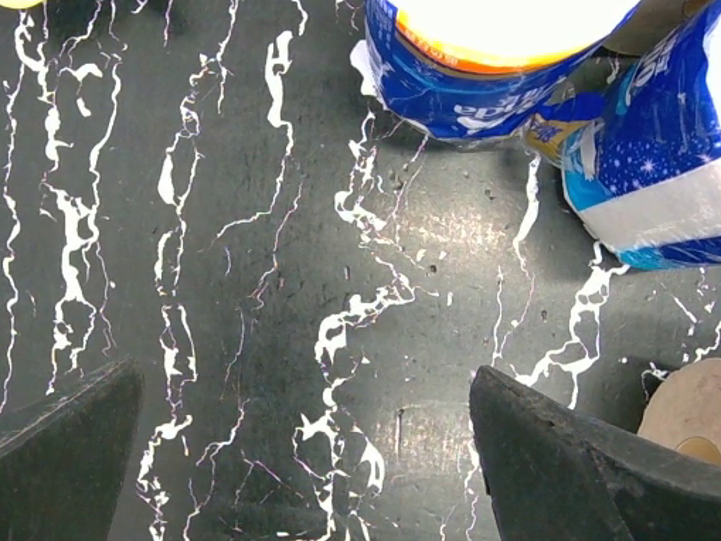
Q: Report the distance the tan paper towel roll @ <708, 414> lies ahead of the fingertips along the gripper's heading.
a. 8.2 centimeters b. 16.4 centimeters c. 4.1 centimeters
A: c
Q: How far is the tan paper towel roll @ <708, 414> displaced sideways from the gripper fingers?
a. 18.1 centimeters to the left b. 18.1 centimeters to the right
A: b
